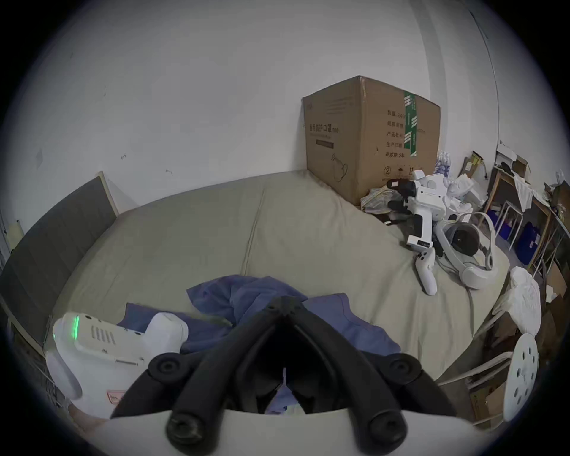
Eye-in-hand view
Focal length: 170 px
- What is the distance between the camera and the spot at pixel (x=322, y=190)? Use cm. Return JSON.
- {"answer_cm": 75.9}
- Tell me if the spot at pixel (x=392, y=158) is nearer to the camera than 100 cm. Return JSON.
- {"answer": true}
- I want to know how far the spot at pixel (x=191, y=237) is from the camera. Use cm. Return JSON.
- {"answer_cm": 52.5}
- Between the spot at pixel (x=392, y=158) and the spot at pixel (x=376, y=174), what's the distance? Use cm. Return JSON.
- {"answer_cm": 10.2}
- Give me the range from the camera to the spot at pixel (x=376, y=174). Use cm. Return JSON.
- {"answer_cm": 57.4}
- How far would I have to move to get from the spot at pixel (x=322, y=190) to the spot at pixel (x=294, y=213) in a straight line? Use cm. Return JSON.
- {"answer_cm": 24.9}
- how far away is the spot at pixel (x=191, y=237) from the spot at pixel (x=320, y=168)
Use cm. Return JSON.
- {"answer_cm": 73.4}
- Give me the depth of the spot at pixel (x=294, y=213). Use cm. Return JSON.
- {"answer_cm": 59.5}
